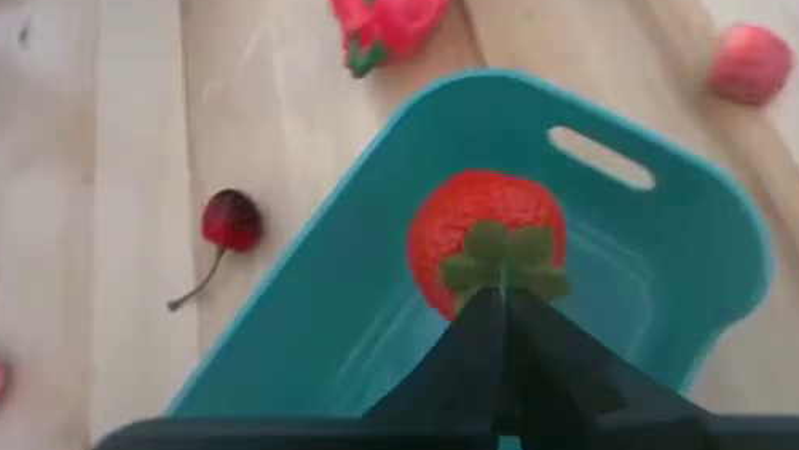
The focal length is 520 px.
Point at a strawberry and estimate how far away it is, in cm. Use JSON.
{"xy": [485, 236], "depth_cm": 11.3}
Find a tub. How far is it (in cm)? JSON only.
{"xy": [680, 270], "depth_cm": 16.0}
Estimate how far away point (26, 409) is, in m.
0.20
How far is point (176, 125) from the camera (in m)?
0.24
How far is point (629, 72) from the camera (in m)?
0.21
